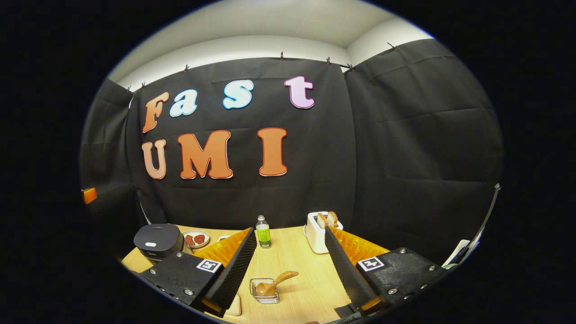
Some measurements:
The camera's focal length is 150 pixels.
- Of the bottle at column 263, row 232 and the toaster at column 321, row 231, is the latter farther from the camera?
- Nope.
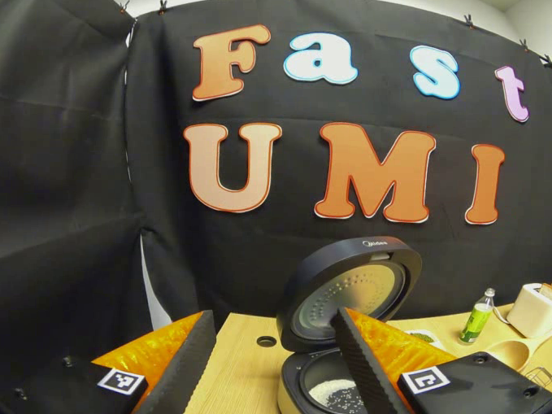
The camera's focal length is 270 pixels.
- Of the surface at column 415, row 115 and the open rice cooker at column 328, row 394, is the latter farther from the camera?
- Nope.
